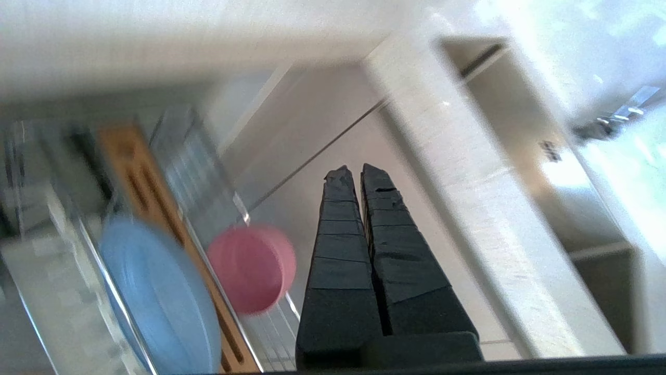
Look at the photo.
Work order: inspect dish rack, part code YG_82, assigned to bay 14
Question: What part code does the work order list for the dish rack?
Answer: YG_82

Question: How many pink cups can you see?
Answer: Just one.

Question: Which one is less deep in the scene, the surface at (155,215) or the surface at (640,216)? Reply in plain English.
Answer: the surface at (155,215)

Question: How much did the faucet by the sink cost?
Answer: The photo doesn't show what the faucet cost, so I can't tell.

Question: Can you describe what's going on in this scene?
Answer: This looks like a kitchen seen at a tilt, with a black two-fingered gripper reaching into view. On the left is a wire rack holding dishes, including something pink and something light blue, next to a long slotted brown piece. On the right, a pale counter surrounds a sink with a metal faucet.

